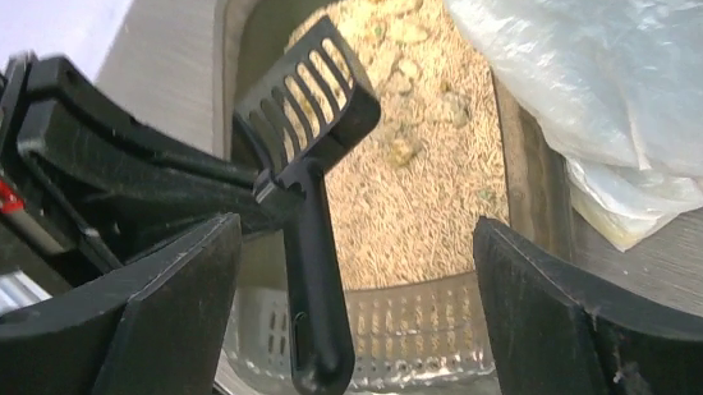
Prompt: In this image, should the gripper shift left or right to widen the gap between itself and the handle located at [324, 357]?
Response: right

Prompt: To put the black slotted scoop located at [312, 108] at the handle located at [324, 357], which way in the frame must it move? Answer with up or down.
Response: down

Prompt: Can you say whether moving the gripper left would take it away from the black slotted scoop located at [312, 108]?
Response: no

Prompt: Looking at the handle located at [324, 357], would the black slotted scoop located at [312, 108] have to come closer to the camera or go farther from it to end up there?
Response: closer

